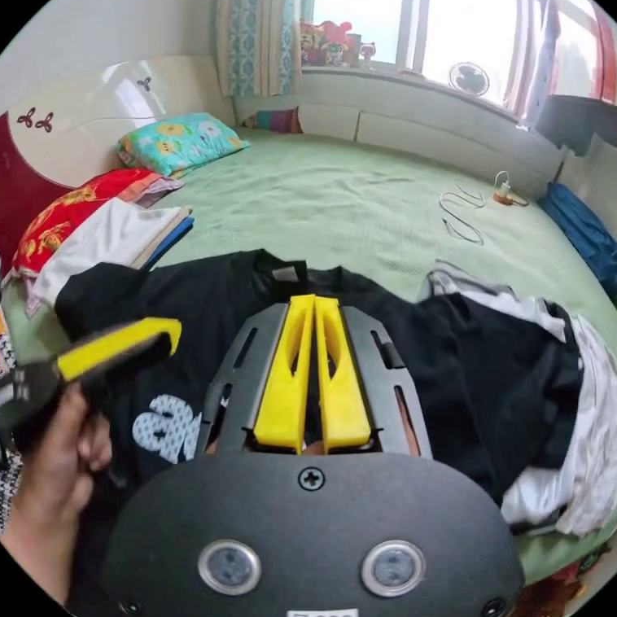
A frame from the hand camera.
Q1. Okay, pixel (394, 264) versus pixel (295, 281): which one's closer to the camera?
A1. Pixel (295, 281) is closer.

Q2. How far into the scene is pixel (490, 265), counting from the camera (centimeters)? No need to be exact.
A2. About 40 cm.

Q3. please estimate depth for pixel (207, 189)
Use centimeters. No need to be exact.
A3. 61 cm, roughly.

Q4. In this picture, how far from the camera is pixel (277, 141) (centimeters)? No need to be exact.
A4. Roughly 98 cm from the viewpoint.

Q5. What's the camera's distance to pixel (219, 308) (centimeters)? No need to be exact.
A5. Maybe 32 cm.

Q6. How far is it from pixel (344, 286) over to pixel (219, 308) (centimeters)? No need to be exact.
A6. 19 cm

Q7. From this vantage point, how far off is pixel (344, 286) (centimeters)? No need to be exact.
A7. Pixel (344, 286) sits about 34 cm away.

Q8. Find the distance between pixel (277, 141) and pixel (490, 265). Use centimeters. No need to be exact.
A8. Roughly 111 cm.

